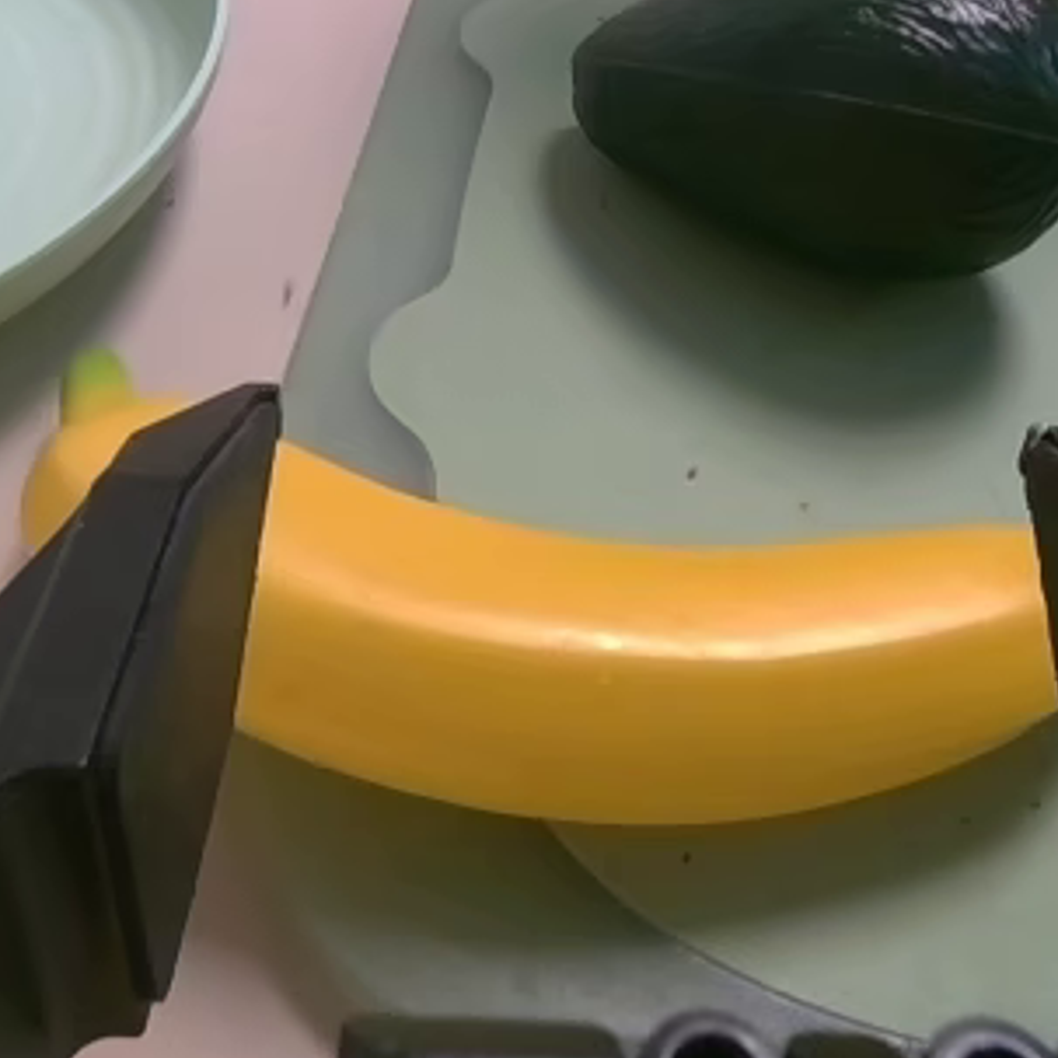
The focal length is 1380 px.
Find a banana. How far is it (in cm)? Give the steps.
Pixel: (441, 654)
Edges: (634, 821), (665, 547)
Size in pixels = sqrt((665 - 634)^2 + (821 - 547)^2) = 276 px
Physical size ≈ 3.2 cm
Depth = focal length * physical size / size in pixels = 1380 * 3.2 / 276 = 16.0 cm
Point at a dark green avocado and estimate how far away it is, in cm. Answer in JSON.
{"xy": [874, 106], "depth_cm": 21.0}
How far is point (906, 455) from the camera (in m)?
0.22
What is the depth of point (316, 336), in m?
0.23
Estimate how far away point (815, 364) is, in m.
0.23
